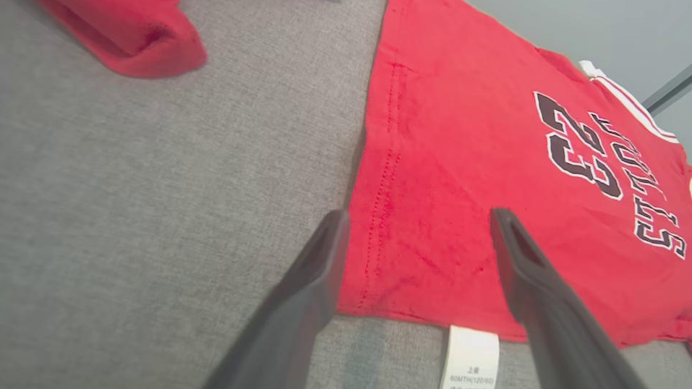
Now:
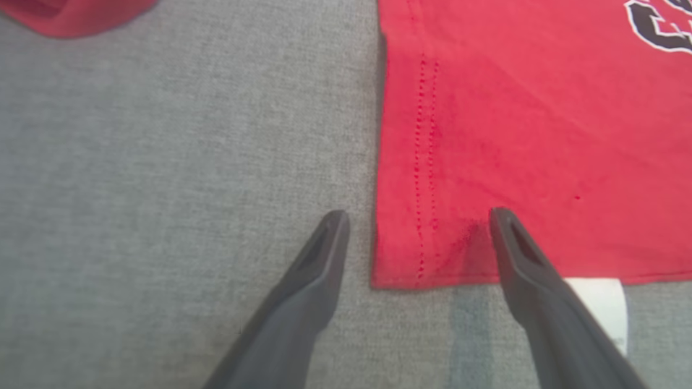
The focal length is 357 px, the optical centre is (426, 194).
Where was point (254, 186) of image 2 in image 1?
[251, 219]
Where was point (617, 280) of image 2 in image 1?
[496, 336]
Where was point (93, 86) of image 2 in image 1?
[144, 119]
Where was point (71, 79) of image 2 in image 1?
[127, 110]
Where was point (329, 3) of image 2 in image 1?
[331, 93]
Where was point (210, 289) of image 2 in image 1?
[203, 289]
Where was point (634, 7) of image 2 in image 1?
[553, 138]
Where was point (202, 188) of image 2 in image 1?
[212, 213]
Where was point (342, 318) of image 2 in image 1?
hidden
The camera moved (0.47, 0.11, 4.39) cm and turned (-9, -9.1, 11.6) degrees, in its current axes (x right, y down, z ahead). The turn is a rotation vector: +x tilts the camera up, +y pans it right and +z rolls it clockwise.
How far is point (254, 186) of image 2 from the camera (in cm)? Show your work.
Same point in image 1: (251, 219)
Lens distortion: small
Without the rotation = (251, 219) rotated by (9, 9.1, -11.6) degrees = (320, 190)
Parallax in x = 320 - 254 = 66 px
Pixels from centre = 320 - 426 = -106 px
Depth = (focal length * move right - pixels from centre * move ahead) / parallax = (357 * 0.47 - (-106) * 4.39) / 66 = (167.79 - (-465.34)) / 66 = 633.13 / 66 = 9.6 cm
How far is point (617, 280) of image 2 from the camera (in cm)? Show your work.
Same point in image 1: (496, 336)
Lens distortion: small
Without the rotation = (496, 336) rotated by (9, 9.1, -11.6) degrees = (574, 258)
Parallax in x = 574 - 617 = -43 px
Pixels from centre = 574 - 426 = 148 px
Depth = (focal length * move right - pixels from centre * move ahead) / parallax = (357 * 0.47 - 148 * 4.39) / (-43) = (167.79 - 649.72) / (-43) = -481.93 / (-43) = 11.2 cm
